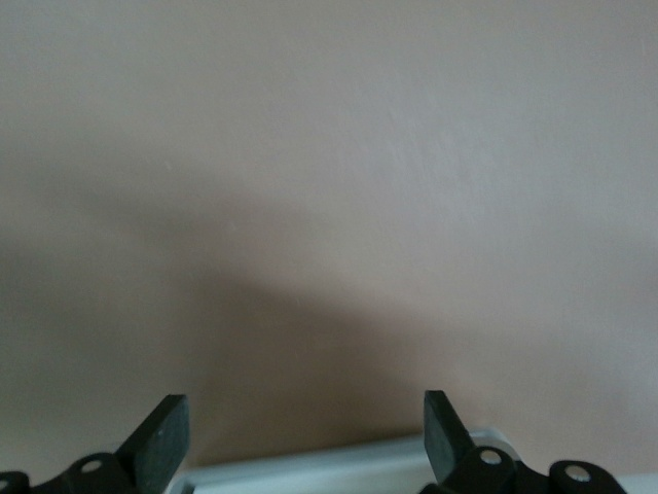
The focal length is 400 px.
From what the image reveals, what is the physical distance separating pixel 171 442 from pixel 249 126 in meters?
0.22

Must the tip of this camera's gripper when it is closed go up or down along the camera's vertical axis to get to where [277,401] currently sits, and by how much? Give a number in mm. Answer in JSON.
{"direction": "down", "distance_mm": 66}

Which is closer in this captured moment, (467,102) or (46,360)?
(467,102)

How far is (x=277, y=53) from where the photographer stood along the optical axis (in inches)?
10.95

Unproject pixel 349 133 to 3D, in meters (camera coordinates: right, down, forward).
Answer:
(0.012, -0.087, 0.293)

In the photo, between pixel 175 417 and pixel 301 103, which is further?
pixel 301 103

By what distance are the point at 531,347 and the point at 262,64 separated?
31.1 centimetres

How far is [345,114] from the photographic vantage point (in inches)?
11.40

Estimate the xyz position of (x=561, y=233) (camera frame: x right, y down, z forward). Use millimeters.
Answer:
(184, -15, 316)

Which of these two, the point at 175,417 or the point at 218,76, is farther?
the point at 218,76

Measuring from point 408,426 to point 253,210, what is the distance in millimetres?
230

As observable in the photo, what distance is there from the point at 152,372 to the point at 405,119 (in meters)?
0.28

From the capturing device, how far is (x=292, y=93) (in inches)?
11.20

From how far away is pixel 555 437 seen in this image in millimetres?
359

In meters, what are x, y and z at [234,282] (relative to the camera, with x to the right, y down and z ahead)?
(-0.077, 0.024, 0.314)

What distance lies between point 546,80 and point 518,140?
46mm

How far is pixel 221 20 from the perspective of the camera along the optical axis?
27.2cm

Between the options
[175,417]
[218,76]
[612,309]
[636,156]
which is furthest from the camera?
[612,309]

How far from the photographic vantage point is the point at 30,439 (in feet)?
1.10

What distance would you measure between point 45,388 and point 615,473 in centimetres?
51.2

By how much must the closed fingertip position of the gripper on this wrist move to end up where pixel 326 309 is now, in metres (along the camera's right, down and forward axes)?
(0.006, -0.016, 0.158)

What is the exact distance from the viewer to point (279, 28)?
0.28 meters

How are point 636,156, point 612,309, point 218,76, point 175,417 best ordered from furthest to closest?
point 612,309 > point 636,156 > point 218,76 > point 175,417

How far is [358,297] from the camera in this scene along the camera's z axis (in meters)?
0.32

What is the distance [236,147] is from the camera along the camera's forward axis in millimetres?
291

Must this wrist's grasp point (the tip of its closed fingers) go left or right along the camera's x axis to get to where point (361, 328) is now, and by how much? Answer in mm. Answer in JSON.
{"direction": "right", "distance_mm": 34}

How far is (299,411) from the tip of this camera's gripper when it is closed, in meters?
0.19
